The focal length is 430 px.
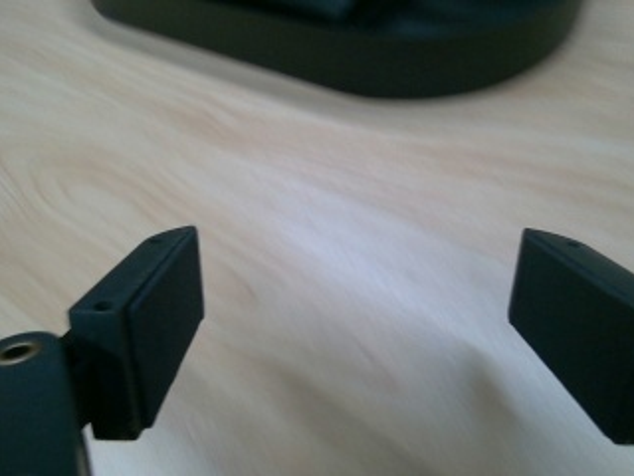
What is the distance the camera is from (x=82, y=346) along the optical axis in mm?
66

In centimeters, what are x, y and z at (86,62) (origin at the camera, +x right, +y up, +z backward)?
(-12.1, 9.2, -22.4)

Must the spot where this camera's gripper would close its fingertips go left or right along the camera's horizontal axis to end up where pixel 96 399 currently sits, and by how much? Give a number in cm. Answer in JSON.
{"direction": "left", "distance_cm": 4.4}

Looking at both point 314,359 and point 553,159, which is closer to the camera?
point 314,359

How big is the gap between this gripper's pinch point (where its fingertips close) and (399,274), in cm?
2.6

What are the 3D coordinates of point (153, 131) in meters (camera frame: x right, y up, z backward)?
(-0.071, 0.046, -0.186)

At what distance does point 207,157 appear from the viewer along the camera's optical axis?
0.567 ft

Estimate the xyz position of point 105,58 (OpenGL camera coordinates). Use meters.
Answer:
(-0.110, 0.094, -0.224)

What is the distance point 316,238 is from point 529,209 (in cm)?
7.1

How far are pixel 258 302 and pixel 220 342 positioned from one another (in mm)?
16

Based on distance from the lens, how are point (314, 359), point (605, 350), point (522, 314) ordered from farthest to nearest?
point (314, 359), point (522, 314), point (605, 350)

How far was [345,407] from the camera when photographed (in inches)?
4.50

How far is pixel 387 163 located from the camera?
0.158 m

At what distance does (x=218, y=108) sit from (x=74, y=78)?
8.9 centimetres

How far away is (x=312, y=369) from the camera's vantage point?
0.121m

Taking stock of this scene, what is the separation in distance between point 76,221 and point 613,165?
195 millimetres

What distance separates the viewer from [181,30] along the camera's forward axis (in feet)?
0.687

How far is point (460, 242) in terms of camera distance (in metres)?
0.136

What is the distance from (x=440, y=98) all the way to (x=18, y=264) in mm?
173

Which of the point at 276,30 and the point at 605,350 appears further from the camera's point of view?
the point at 276,30

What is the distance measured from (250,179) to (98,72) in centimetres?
11.9

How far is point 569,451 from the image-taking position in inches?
4.00

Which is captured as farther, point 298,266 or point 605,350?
point 298,266

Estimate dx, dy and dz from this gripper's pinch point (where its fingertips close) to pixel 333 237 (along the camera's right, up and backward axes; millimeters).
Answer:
(-4, 9, -32)

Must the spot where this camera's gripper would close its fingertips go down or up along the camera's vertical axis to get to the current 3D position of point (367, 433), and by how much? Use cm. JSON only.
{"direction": "down", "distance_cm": 4.2}

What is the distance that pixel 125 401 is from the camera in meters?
0.068

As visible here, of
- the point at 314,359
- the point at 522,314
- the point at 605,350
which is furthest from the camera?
the point at 314,359
